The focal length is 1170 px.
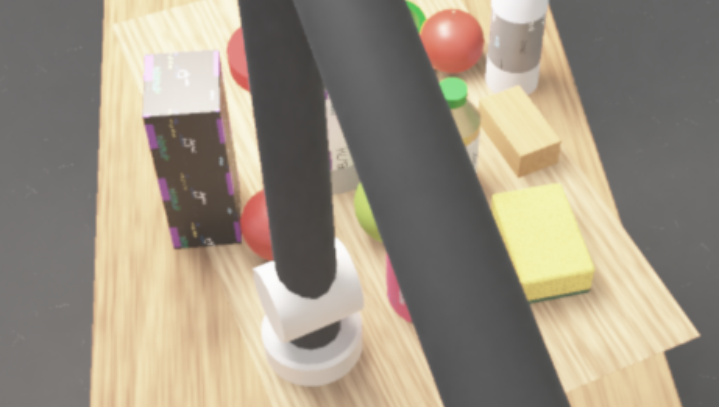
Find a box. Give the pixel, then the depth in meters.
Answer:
[192,147], 1.076 meters

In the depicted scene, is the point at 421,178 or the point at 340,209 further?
the point at 340,209

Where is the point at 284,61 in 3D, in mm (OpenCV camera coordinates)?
(-50, -96, 795)

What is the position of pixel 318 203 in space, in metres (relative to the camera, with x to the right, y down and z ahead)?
(-0.031, 0.000, 0.921)

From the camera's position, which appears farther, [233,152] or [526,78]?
[526,78]

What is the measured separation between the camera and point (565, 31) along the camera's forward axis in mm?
2467

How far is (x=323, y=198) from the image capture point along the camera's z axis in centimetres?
92.3

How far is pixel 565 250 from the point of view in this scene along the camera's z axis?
1.130 m

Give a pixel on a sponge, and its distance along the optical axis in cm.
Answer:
(543, 242), 113.7 cm

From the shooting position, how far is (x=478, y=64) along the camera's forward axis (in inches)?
53.06

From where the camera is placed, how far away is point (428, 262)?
1.713ft

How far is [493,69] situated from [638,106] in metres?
1.112

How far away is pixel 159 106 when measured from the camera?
1.047 metres

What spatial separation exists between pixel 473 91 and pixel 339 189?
210mm

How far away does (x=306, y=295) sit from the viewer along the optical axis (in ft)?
3.303

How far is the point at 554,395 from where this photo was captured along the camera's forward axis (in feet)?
1.657

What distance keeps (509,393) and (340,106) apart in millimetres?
159

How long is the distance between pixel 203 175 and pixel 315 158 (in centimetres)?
25.3

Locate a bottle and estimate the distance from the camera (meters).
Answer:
(518, 10), 1.210 meters

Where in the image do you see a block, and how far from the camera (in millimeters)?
(518, 131), 1231 millimeters
